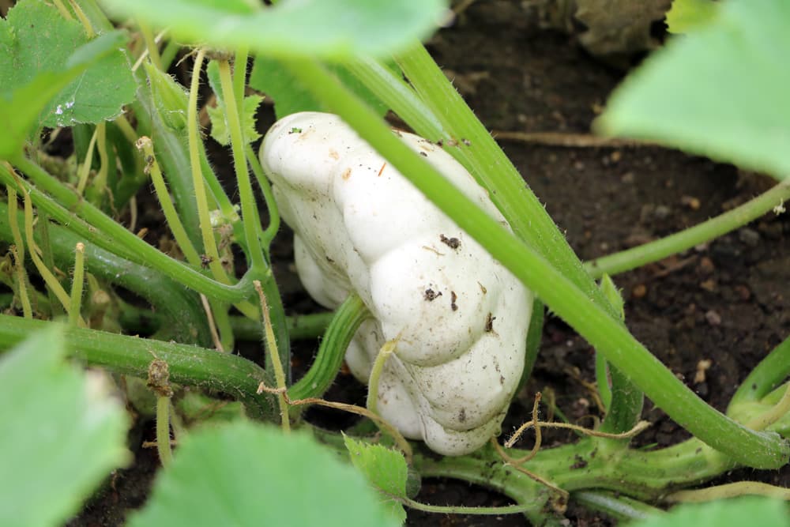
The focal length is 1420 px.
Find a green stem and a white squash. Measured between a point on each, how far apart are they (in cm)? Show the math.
Green stem: pixel (493, 168), depth ≈ 57.4 cm
White squash: pixel (402, 278), depth ≈ 58.1 cm
Gap across the image ≈ 5.8 cm
Depth gap = 58.1 − 57.4 = 0.7 cm
Total distance = √(gap across the image² + depth gap²) = √(5.8² + 0.7²) = 5.8 cm
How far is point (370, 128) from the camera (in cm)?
43.4
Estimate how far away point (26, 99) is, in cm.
46.2
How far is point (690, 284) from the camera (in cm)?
79.6
